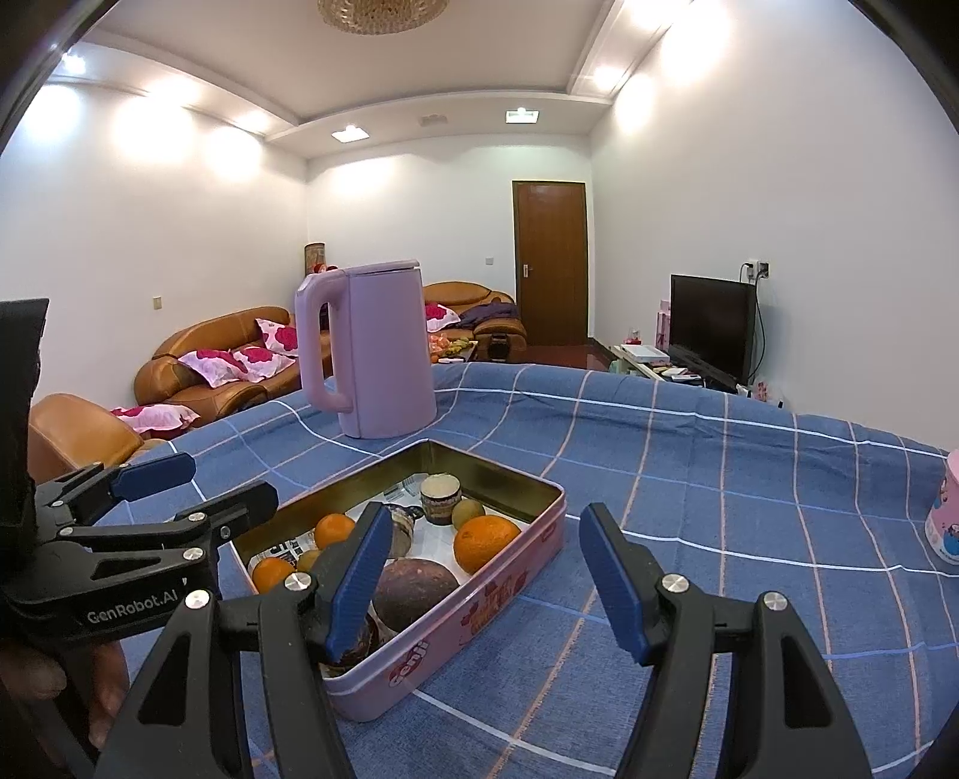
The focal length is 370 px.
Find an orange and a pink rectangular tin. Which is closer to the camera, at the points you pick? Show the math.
Orange: at (480, 539), depth: about 22.1 cm
Pink rectangular tin: at (404, 661), depth: about 14.1 cm
Compare the depths: 14.1 < 22.1
Closer to the camera: pink rectangular tin
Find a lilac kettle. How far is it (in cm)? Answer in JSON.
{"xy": [384, 396], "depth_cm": 43.8}
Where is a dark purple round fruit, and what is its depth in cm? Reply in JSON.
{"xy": [411, 585], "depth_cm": 17.3}
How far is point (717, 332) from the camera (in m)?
1.47
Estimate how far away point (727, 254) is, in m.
1.47
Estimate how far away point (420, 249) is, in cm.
401.0
